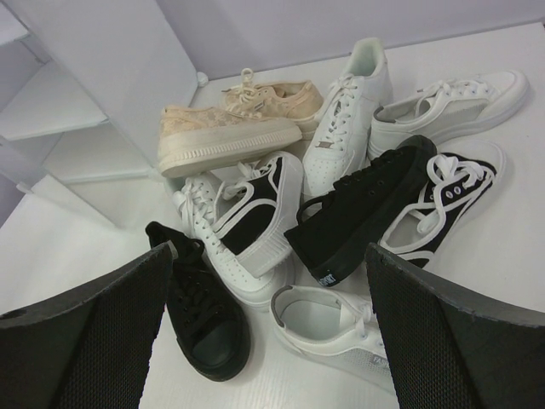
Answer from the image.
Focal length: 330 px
- To set a block down between the white shoe at pixel (453, 108) and the beige shoe at pixel (209, 138) in the image, which side of the beige shoe at pixel (209, 138) should it go on, left or right?
= right
- In the camera's image, would moving the white shoe at pixel (453, 108) straight to the right head it toward the black shoe at pixel (207, 317)?
= no
- Measuring the black shoe at pixel (207, 317)'s sideways offset from the gripper along the camera's left-to-right axis, is it positive or negative?
= negative
